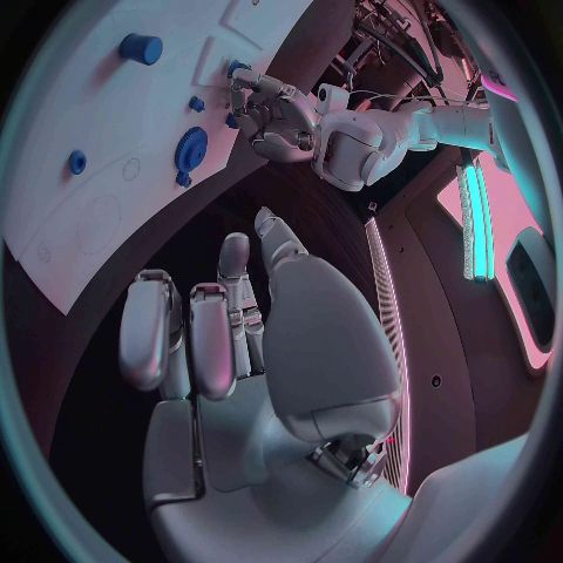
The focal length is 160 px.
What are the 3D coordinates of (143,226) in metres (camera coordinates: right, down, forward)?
(-0.220, -0.072, 0.200)

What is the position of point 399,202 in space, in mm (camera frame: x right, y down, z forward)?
(2089, -1085, 2093)

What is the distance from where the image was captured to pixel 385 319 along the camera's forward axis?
1.461 m

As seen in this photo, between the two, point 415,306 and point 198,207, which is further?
point 415,306

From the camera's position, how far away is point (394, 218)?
2040 millimetres

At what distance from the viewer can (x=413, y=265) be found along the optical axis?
1433 millimetres

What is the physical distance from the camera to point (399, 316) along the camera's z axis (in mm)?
1341

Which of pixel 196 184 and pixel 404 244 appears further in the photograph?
pixel 404 244

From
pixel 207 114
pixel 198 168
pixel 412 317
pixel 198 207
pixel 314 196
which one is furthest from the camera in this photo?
pixel 314 196

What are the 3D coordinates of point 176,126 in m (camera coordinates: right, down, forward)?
(-0.125, -0.155, 0.136)

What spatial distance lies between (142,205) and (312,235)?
1.218 meters

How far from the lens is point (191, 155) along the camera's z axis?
0.588 ft

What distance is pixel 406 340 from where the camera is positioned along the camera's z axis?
1.154 m

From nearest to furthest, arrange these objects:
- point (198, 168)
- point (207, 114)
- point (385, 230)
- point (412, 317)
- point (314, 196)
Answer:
point (207, 114) < point (198, 168) < point (412, 317) < point (314, 196) < point (385, 230)

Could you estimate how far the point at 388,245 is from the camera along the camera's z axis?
1.925 m

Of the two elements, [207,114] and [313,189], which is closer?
[207,114]

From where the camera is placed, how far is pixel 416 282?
51.75 inches

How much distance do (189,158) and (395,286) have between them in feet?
6.698

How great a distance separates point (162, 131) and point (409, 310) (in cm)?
190.4

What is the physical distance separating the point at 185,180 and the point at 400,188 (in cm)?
332.6

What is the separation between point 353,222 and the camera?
7.369 ft

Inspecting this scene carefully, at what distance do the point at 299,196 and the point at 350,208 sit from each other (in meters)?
1.557

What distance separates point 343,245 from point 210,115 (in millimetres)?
1640
